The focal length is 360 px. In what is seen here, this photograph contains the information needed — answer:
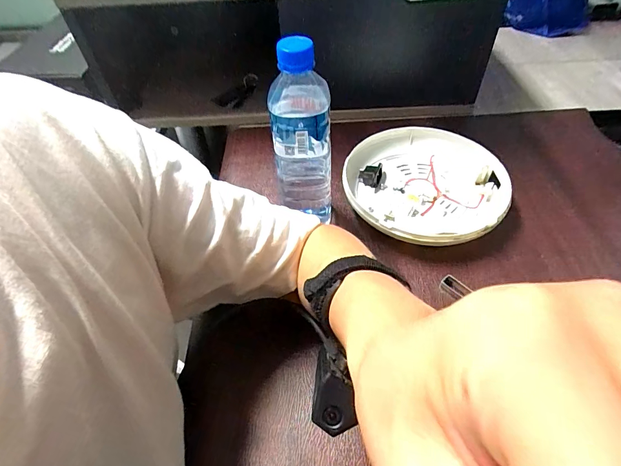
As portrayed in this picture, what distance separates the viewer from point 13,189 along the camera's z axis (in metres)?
0.186

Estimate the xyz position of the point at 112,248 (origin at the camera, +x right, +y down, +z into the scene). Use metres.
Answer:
(-0.120, 0.009, 0.218)

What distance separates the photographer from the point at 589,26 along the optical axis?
33.17 inches

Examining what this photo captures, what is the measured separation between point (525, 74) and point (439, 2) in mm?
428

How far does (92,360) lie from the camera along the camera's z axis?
7.94 inches

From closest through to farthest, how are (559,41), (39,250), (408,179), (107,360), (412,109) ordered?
(39,250), (107,360), (408,179), (412,109), (559,41)

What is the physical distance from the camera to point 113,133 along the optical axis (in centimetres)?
22.6

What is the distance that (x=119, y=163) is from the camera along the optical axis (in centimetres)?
22.1

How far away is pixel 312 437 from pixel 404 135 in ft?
1.384

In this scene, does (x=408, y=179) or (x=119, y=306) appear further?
(x=408, y=179)

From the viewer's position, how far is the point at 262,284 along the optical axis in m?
0.315

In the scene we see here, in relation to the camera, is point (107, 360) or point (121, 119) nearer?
point (107, 360)

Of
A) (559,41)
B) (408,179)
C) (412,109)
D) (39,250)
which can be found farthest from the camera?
(559,41)

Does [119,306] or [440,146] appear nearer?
[119,306]

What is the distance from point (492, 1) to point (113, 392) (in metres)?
0.538

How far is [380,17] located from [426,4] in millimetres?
81

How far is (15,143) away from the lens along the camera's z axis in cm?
18.9

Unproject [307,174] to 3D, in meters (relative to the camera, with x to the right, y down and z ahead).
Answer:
(-0.003, -0.064, 0.391)

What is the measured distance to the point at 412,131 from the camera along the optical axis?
538 mm

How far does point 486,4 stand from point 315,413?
0.484 m

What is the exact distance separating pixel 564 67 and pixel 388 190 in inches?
22.25

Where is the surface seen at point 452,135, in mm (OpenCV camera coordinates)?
(206, -142, 523)

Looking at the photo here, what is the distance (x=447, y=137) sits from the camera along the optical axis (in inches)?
20.73
